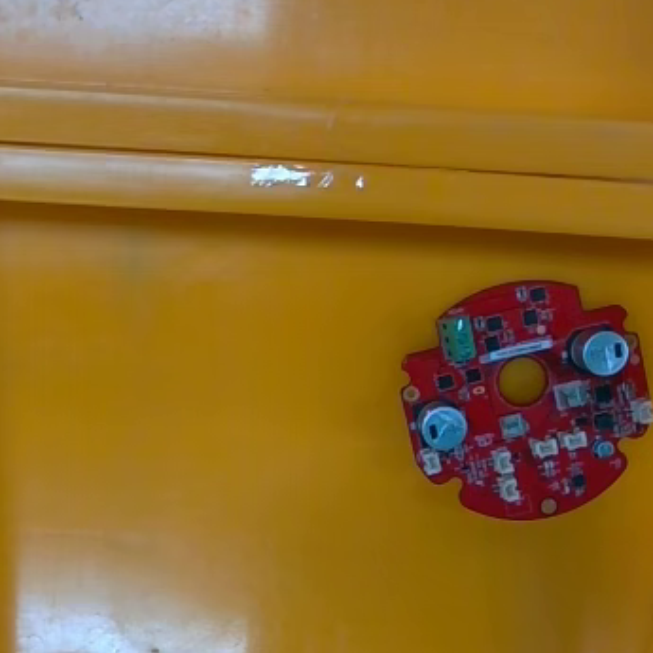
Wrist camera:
Is the breadth of the circuit board smaller than 7 centimetres? Yes or no?
No

Give me the range from the camera to the circuit board. I need it in cm. Number only.
28.4

